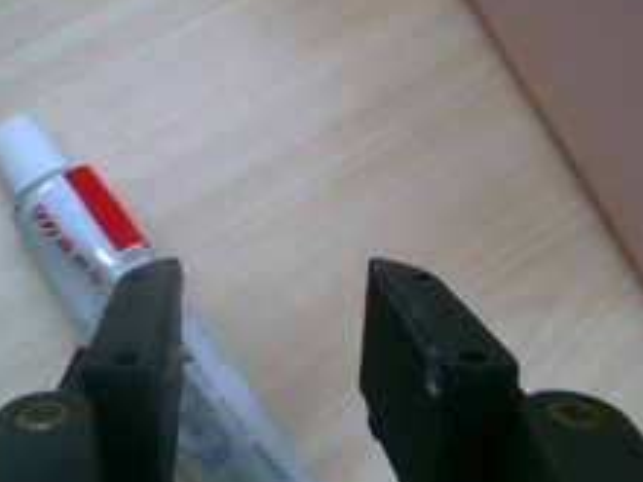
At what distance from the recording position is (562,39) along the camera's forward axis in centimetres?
18.3

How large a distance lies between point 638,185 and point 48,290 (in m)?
0.159

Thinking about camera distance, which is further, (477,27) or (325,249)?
(477,27)

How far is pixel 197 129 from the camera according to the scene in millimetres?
165

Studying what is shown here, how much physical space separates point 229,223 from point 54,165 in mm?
48

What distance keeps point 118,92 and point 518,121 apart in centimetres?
11.9

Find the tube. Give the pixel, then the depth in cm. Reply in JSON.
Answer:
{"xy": [226, 427], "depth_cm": 13.0}

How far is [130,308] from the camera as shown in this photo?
0.272 feet

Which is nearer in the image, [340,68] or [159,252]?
[159,252]

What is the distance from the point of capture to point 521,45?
19.4 cm

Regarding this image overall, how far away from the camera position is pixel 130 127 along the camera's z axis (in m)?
0.158

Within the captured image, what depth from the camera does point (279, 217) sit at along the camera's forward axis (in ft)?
0.555

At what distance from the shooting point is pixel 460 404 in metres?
0.076

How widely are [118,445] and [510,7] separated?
0.549ft

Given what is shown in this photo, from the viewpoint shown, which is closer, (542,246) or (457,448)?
(457,448)

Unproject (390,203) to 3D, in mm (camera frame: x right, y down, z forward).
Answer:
(18, -10, 183)

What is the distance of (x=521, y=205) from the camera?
199 millimetres

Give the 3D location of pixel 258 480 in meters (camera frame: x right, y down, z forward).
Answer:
(-0.013, 0.051, 0.131)
